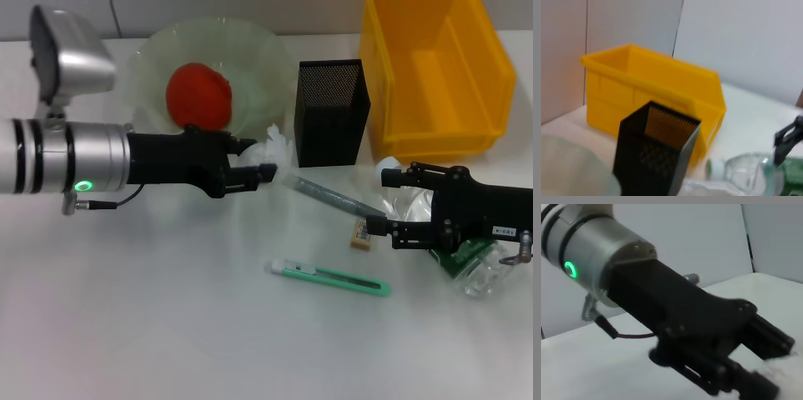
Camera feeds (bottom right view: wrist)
Input: In this picture, how far from the camera is point (660,374)?
[A] 0.61 meters
[B] 1.14 meters
Output: [A] 0.61 meters
Input: Give me the depth of point (679,343).
[A] 0.59 meters
[B] 0.32 meters
Output: [B] 0.32 meters
Input: Of the two, point (721,331) and point (548,300), which one is farther back?
[A] point (721,331)
[B] point (548,300)
Output: [B] point (548,300)
